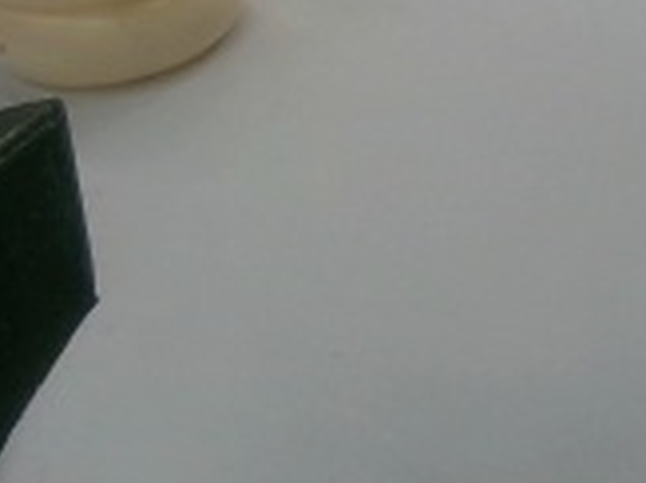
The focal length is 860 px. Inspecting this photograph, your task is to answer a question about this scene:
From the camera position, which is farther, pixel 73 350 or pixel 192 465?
pixel 73 350

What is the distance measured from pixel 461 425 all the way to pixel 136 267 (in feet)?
0.345

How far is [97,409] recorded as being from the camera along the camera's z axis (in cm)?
21.4

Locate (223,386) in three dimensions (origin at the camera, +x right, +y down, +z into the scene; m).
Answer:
(-0.023, 0.034, 0.215)

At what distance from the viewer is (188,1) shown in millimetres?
320

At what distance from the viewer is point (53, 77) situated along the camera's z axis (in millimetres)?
326

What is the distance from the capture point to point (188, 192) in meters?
0.274

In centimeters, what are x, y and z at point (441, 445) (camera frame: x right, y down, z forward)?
(2.7, 4.5, 19.2)

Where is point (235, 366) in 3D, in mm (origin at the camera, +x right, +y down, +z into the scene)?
(-20, 30, 218)

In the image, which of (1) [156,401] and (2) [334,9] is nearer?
(1) [156,401]

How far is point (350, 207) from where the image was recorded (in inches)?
10.12

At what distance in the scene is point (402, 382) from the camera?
0.207 meters

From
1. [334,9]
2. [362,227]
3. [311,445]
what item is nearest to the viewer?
[311,445]

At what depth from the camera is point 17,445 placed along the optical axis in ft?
0.689

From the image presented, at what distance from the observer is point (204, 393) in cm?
21.3

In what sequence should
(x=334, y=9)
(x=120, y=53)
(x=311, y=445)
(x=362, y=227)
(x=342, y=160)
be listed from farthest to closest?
1. (x=334, y=9)
2. (x=120, y=53)
3. (x=342, y=160)
4. (x=362, y=227)
5. (x=311, y=445)

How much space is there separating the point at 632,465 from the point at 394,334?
65 millimetres

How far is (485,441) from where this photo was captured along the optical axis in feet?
0.626

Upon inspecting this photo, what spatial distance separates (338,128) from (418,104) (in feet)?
0.096

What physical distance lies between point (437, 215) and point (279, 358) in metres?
0.064

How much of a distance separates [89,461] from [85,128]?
0.465 ft

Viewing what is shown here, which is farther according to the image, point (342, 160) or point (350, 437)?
point (342, 160)

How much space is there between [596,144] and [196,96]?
14.4 cm
